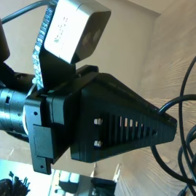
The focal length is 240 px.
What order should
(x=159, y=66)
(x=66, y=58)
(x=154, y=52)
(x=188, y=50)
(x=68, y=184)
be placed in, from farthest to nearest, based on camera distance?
(x=68, y=184)
(x=154, y=52)
(x=159, y=66)
(x=188, y=50)
(x=66, y=58)

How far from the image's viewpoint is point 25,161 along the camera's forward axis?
99.8cm

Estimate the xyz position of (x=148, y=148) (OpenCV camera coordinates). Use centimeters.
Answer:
(16.5, 16.8, 75.9)

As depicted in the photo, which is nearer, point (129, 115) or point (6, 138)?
point (129, 115)

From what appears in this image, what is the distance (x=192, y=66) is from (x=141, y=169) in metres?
0.396

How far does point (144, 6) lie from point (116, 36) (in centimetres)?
17.4

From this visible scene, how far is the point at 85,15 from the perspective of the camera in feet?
0.522

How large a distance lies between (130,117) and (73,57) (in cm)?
6.2

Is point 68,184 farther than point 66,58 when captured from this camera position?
Yes

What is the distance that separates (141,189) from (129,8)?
76.1 cm

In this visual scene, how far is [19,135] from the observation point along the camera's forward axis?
226 millimetres

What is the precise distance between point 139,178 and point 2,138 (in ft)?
1.847

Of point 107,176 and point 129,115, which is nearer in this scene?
point 129,115

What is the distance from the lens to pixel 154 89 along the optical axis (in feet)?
2.757

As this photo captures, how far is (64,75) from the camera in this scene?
0.658 ft

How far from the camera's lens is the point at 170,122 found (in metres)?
0.185

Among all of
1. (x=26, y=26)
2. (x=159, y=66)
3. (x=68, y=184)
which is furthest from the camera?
(x=68, y=184)

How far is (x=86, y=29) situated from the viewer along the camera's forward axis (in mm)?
165

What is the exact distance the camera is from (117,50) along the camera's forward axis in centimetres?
105.7

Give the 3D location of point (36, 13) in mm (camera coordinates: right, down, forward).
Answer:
(-243, -344, 1030)

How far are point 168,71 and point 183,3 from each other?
0.240 m

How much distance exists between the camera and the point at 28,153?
0.999 metres

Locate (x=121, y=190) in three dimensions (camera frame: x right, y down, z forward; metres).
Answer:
(0.095, 0.375, 0.946)
